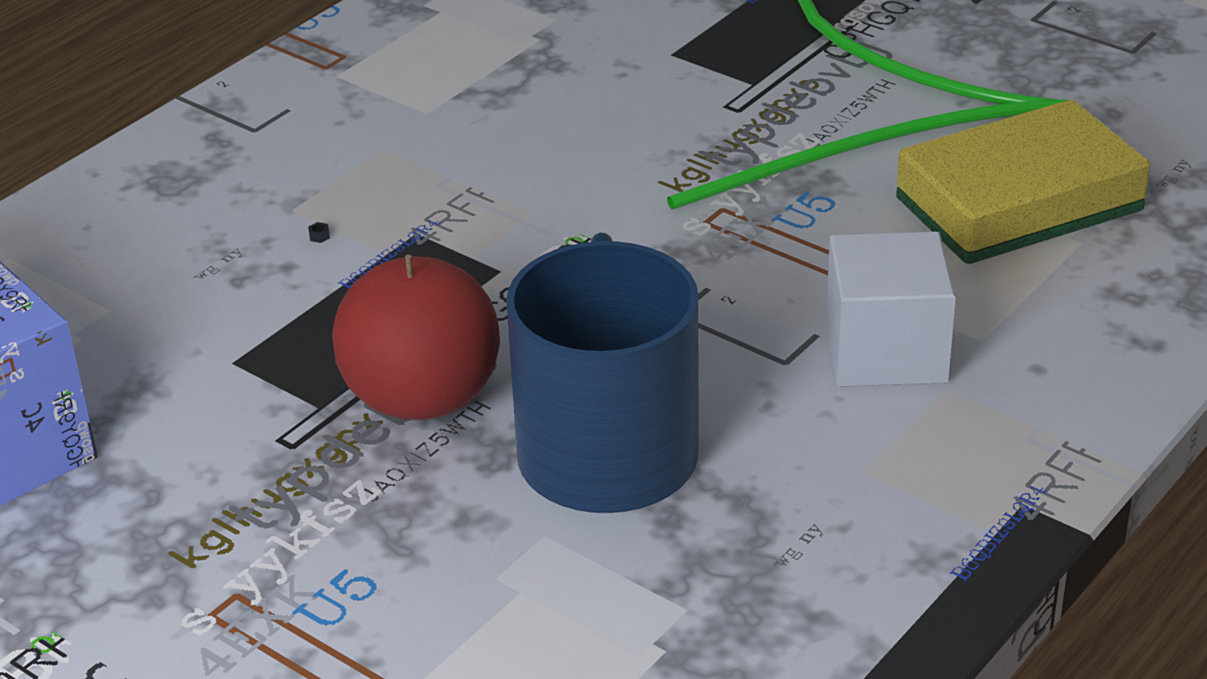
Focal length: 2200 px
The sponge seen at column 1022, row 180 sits 1.026 m from the camera.
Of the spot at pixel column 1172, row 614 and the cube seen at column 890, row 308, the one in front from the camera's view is the cube seen at column 890, row 308.
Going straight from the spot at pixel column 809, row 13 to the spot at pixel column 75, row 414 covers 0.487 m.
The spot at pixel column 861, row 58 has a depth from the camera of 1.168 m.
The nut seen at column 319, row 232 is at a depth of 1.049 m.
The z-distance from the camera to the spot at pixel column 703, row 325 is 0.992 m.
